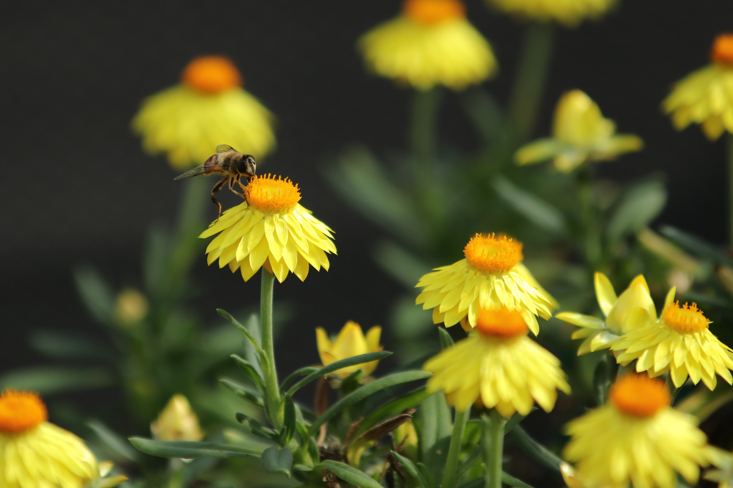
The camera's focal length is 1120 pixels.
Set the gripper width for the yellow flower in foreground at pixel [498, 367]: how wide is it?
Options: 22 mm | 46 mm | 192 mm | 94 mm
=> 22 mm
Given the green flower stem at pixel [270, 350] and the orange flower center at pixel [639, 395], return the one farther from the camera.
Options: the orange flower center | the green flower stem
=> the green flower stem
